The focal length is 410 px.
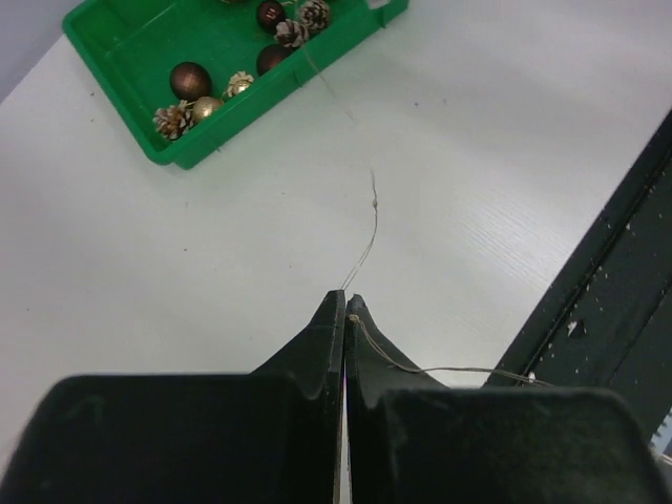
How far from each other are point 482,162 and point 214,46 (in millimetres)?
366

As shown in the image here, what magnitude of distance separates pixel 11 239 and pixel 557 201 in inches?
25.43

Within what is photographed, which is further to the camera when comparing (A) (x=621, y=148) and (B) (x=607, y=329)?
(A) (x=621, y=148)

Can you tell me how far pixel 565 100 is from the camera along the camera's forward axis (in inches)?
17.92

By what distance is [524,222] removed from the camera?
1.420 ft

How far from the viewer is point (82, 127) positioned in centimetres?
52.6

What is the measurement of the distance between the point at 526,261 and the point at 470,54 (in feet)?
0.833

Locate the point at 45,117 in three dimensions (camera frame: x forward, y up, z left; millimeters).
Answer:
(537, 180, 391)

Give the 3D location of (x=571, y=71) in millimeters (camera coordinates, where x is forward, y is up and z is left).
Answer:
(461, 206, -262)

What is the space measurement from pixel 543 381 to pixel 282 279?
28.4 cm

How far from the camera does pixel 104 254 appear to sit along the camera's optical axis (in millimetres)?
485

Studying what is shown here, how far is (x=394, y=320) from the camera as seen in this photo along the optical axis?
428 mm

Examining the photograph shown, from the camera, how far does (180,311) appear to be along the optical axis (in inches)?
18.07

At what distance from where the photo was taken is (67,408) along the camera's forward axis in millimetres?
32

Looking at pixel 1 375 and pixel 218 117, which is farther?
pixel 1 375

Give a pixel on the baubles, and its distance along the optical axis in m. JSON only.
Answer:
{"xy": [191, 80], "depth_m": 0.472}

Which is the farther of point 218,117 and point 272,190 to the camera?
point 272,190

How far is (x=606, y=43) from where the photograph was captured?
1.520ft

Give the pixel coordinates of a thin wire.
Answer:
(375,216)
